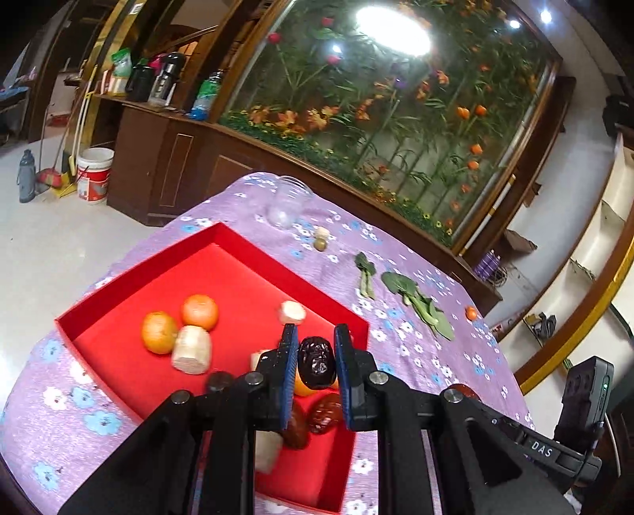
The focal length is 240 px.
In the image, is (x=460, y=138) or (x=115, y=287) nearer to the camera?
(x=115, y=287)

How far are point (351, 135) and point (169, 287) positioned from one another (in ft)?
4.363

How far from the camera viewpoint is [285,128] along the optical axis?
1.198 m

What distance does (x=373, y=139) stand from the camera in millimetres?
1247

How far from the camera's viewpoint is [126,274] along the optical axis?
156 millimetres

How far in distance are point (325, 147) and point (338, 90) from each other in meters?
0.360

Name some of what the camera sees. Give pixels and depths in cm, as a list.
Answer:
- small dark wrinkled date (316, 367): 10.1 cm
- pale cut chunks (191, 349): 15.4 cm
- oranges (199, 312): 18.5 cm
- red tray (119, 317): 15.2 cm

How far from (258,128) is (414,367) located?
1.365 m

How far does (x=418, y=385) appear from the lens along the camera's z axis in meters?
0.292

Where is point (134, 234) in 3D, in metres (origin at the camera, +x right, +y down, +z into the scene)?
(-1.112, -0.201, 1.181)

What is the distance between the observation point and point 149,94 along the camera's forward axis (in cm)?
93.7

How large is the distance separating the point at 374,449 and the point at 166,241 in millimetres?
340

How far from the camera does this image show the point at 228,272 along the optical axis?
27.6 cm

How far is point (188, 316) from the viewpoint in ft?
0.590

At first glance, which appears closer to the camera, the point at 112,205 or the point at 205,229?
the point at 205,229

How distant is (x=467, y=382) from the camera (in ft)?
1.156

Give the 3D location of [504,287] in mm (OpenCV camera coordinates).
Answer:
(1516, 164, 1532)

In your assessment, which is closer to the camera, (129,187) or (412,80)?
(412,80)
